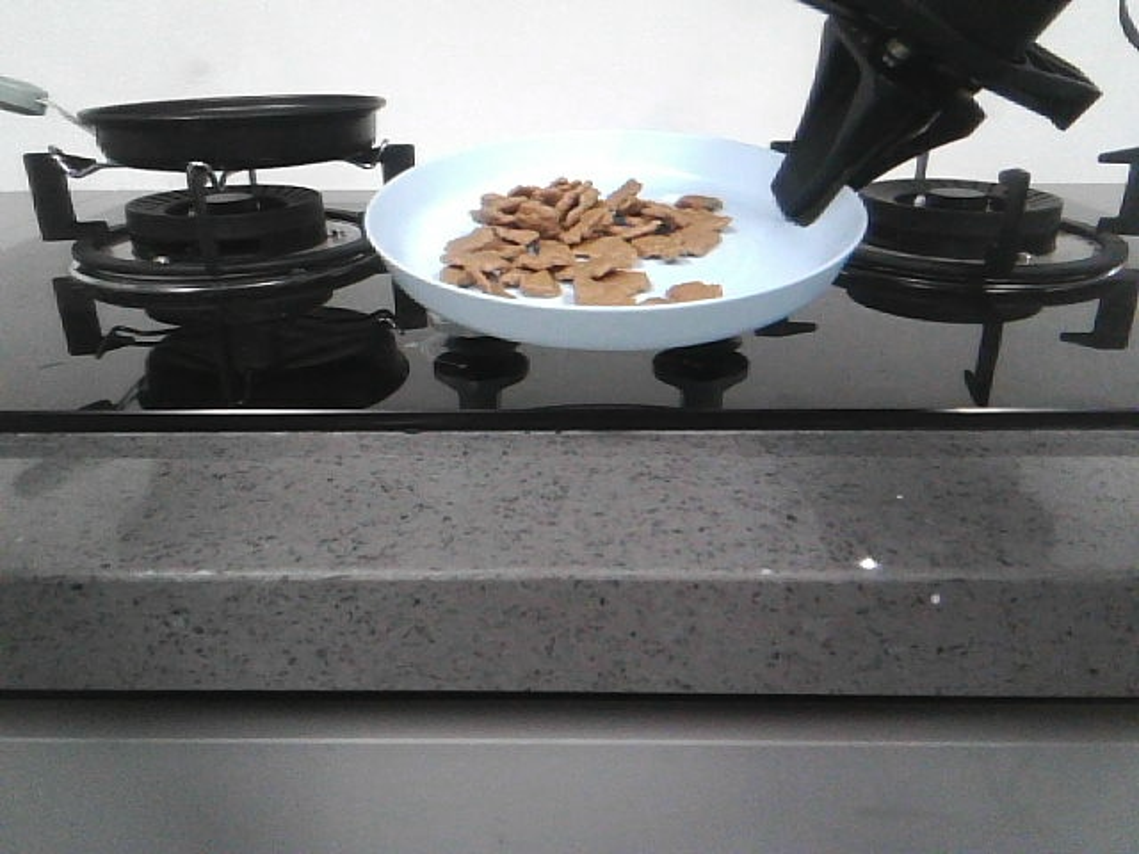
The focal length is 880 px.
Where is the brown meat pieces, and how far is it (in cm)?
(582, 241), 32.8 cm
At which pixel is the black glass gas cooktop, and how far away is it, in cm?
(182, 305), 45.3 cm
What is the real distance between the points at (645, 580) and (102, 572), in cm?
14.6
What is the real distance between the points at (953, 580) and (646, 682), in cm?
8.7
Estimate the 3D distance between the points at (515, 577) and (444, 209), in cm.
19.6
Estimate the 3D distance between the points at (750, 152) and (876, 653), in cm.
23.4
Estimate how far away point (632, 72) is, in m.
0.75
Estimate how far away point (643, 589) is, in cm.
23.4
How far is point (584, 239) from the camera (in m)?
0.33
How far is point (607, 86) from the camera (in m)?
0.75
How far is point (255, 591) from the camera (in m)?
0.24
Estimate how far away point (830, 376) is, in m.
0.84
